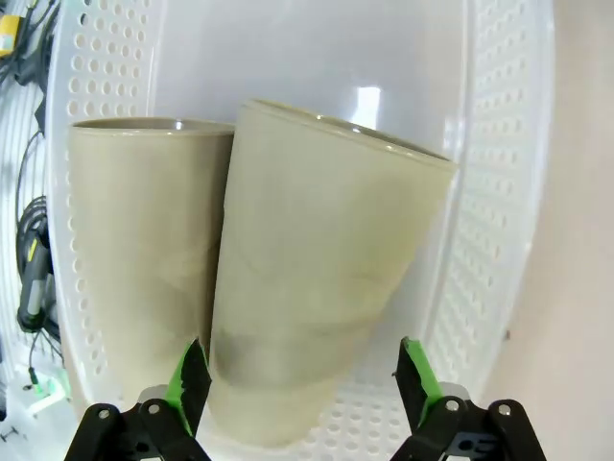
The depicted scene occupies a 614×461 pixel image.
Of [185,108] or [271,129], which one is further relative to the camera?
[185,108]

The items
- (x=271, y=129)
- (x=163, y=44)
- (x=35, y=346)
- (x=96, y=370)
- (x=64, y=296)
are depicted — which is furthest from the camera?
(x=35, y=346)

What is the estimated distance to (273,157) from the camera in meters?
0.098

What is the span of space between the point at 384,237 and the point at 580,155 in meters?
0.161

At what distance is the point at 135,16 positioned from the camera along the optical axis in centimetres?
15.9

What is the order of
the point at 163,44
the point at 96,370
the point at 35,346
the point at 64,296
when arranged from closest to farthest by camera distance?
1. the point at 64,296
2. the point at 96,370
3. the point at 163,44
4. the point at 35,346

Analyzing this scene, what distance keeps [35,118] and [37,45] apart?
0.114 m

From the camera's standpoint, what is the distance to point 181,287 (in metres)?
0.137

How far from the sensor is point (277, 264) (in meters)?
0.110

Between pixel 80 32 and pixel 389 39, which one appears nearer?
pixel 80 32

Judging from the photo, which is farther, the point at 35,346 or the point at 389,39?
the point at 35,346

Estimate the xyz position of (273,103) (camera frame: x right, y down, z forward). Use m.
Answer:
(-0.020, -0.082, 0.191)

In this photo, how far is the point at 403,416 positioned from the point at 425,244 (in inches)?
4.60

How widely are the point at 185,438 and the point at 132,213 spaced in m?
0.079

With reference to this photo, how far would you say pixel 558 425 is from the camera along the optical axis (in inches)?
7.41

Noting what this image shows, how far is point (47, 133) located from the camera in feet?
0.423

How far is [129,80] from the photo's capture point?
0.172 metres

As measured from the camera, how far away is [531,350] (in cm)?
18.5

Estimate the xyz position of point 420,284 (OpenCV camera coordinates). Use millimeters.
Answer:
(64, 23, 193)

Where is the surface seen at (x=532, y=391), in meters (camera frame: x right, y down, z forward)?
(0.153, 0.101, 0.189)

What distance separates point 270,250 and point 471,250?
0.335 ft

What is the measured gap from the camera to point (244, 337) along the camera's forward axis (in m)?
0.130

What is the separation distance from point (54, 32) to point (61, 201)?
0.423 meters
